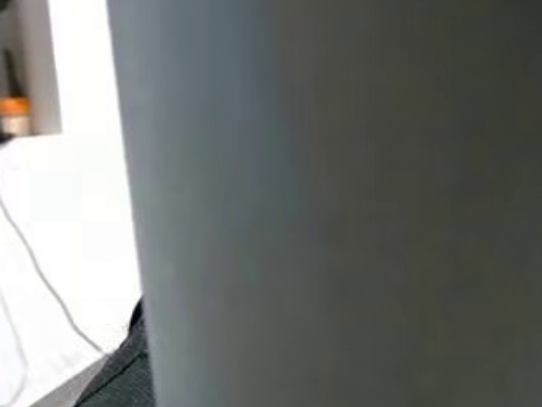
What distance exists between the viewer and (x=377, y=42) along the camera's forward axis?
0.135 feet

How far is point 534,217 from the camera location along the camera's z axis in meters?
0.043

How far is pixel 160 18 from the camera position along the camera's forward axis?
0.046 metres

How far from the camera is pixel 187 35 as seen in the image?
45 mm

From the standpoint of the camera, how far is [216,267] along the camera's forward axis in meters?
0.049

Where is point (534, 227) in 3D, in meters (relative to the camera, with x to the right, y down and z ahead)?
(0.018, 0.002, 0.043)

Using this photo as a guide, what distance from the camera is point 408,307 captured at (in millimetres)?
45

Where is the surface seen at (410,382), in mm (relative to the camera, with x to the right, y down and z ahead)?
(10, 13, 47)

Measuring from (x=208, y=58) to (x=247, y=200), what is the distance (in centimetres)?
1.0

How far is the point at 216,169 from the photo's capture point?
46mm

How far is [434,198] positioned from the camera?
4.3cm

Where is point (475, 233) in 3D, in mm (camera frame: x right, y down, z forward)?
(14, 2, 43)

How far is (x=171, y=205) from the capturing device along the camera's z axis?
0.049m

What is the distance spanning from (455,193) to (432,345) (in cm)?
1.1
